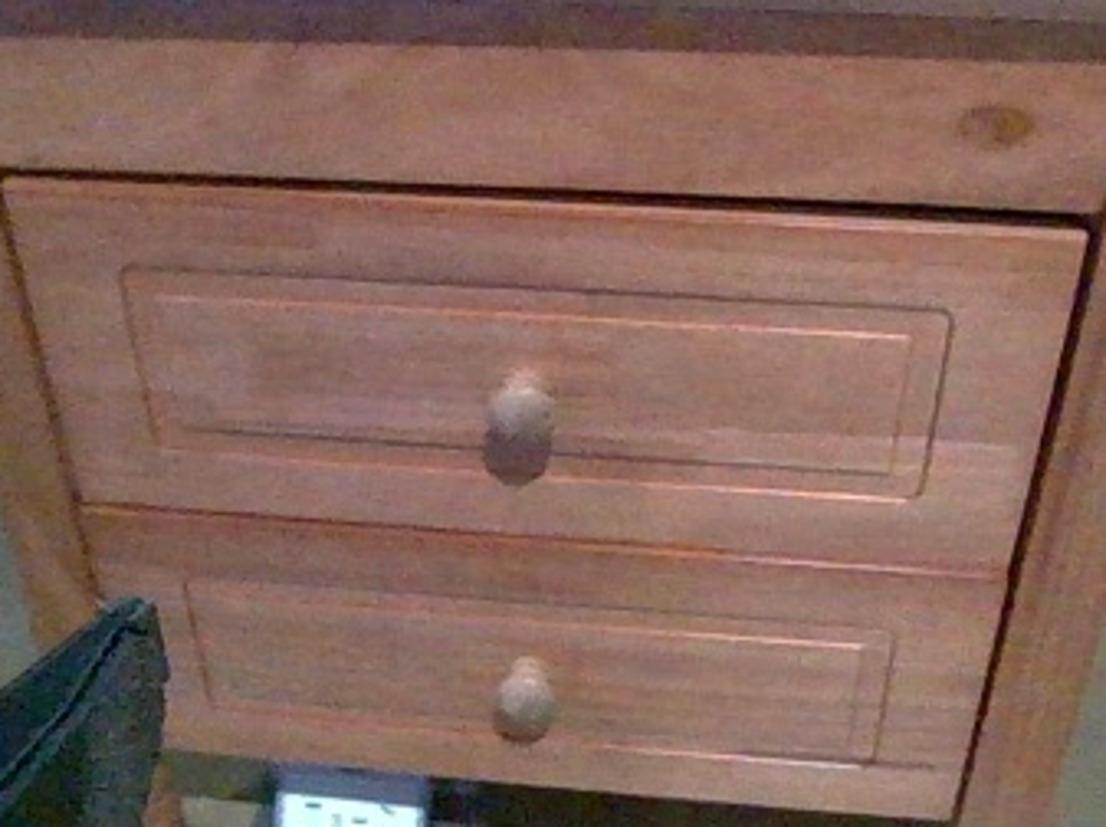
Longest visible extent of the drawer at (x=818, y=388)? Give it in inches. 14.6 inches
depth from camera for the drawer at (x=818, y=388)
Give it in inches. 18.4 inches
